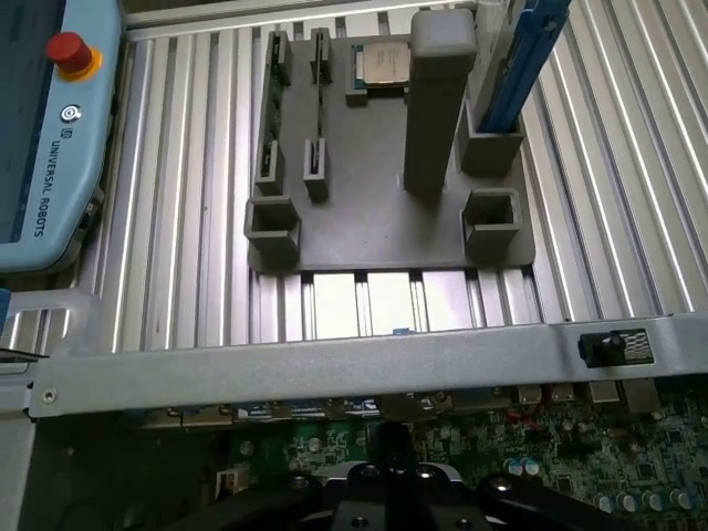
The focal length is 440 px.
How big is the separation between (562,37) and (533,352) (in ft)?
1.231

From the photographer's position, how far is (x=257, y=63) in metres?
0.396

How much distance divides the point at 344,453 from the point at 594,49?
39.1cm

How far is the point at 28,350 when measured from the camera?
0.316 metres

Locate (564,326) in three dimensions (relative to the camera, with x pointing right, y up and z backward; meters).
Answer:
(0.061, -0.016, -0.125)

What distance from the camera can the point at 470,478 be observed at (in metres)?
0.249

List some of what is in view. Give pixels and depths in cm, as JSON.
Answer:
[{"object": "teach pendant", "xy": [50, 133], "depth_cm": 33.2}, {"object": "grey fixture", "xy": [376, 211], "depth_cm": 33.0}]

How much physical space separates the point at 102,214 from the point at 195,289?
108 millimetres

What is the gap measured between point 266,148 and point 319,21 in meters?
0.165

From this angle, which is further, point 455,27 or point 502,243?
point 502,243

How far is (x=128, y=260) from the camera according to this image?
337mm

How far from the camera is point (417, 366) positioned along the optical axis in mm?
124

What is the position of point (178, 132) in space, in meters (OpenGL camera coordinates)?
(-0.151, 0.120, -0.375)

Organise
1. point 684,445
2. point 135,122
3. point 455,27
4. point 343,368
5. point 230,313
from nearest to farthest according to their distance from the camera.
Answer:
point 343,368 → point 455,27 → point 684,445 → point 230,313 → point 135,122

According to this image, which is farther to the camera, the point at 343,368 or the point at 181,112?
the point at 181,112

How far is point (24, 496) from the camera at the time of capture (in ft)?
0.412

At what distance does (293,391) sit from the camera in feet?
0.407

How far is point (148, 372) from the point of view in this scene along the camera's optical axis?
5.06 inches
